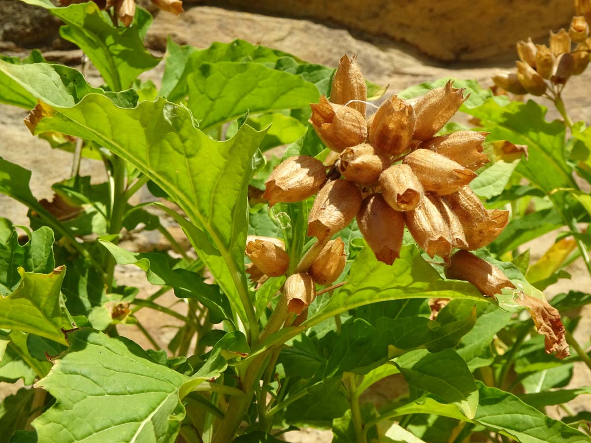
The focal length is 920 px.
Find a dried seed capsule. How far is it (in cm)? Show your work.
Position in the image: (438, 172)
Edge pixels: (404, 157), (467, 183)
Size in pixels = sqrt((467 - 404)**2 + (183 - 157)**2) = 68 px
Actual size ~ 2.0 cm
Depth = focal length * actual size / size in pixels = 920 * 2.0 / 68 = 27.1 cm
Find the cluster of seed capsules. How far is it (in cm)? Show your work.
Position in the image: (383, 188)
Edge pixels: (270, 204), (487, 162)
Size in pixels = sqrt((487 - 270)**2 + (204 - 162)**2) = 221 px
Actual size ~ 6.7 cm
Depth = focal length * actual size / size in pixels = 920 * 6.7 / 221 = 27.9 cm
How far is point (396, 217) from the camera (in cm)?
27.4
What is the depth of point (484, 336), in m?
0.363
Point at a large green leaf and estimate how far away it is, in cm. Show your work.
Position in the image: (180, 175)
Edge pixels: (95, 94), (255, 326)
Size in pixels = sqrt((255 - 95)**2 + (326 - 94)**2) = 282 px
Actual size ~ 9.0 cm
Depth = focal length * actual size / size in pixels = 920 * 9.0 / 282 = 29.4 cm
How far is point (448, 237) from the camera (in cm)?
26.9
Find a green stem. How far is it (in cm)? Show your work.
Position in the image: (115, 212)
Edge pixels: (108, 290), (120, 158)
Size in pixels = sqrt((120 - 108)**2 + (290 - 158)**2) = 133 px
Actual size ~ 6.1 cm
Depth = focal length * actual size / size in pixels = 920 * 6.1 / 133 = 42.2 cm
